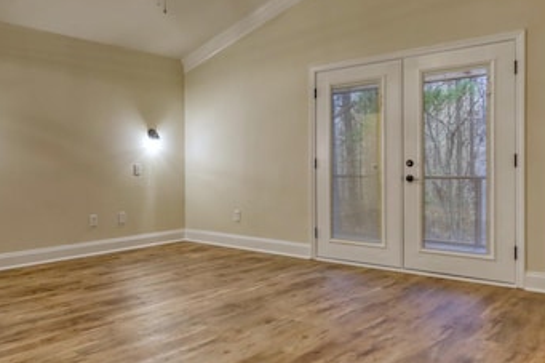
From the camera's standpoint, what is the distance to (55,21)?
4815 mm

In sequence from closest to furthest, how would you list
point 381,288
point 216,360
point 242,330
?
point 216,360, point 242,330, point 381,288

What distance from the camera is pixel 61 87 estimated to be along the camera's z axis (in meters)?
5.11

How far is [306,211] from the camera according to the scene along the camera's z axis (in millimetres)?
5533

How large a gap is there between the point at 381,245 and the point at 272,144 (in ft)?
5.40

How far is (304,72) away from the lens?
5.52 metres

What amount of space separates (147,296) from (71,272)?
48.6 inches

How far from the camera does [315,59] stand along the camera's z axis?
5.44 meters

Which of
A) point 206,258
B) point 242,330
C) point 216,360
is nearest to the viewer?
point 216,360

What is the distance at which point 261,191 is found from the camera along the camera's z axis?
5883 millimetres

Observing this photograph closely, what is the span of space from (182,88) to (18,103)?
7.85 ft

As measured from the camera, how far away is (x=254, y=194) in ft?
19.5

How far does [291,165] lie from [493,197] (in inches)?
78.8

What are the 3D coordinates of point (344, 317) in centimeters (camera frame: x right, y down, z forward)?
(47, 93, 350)

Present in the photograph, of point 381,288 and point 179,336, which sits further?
point 381,288

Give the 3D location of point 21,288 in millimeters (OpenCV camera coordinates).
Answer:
(-2168, 929, 3918)

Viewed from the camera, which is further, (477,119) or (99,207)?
(99,207)

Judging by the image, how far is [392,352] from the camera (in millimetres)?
2900

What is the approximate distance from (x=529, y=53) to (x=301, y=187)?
241 centimetres

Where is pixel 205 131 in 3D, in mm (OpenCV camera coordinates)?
(-912, -660, 6374)

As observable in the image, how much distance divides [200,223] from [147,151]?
1.20 m

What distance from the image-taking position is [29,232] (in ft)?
15.9

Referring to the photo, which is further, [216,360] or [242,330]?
[242,330]
